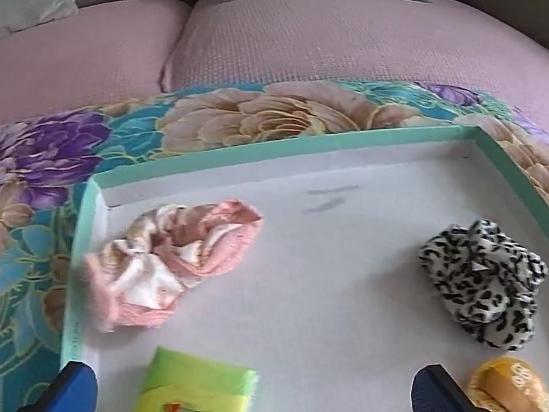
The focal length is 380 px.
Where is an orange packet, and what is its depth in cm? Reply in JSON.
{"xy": [512, 392], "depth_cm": 13.8}
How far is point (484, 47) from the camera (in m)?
0.443
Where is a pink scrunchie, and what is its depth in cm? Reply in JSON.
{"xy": [170, 260], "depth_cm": 18.6}
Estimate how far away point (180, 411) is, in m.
0.145
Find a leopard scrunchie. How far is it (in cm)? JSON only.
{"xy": [485, 281], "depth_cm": 16.4}
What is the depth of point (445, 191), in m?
0.242
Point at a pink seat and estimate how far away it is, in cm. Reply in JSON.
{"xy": [306, 47], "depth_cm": 42.4}
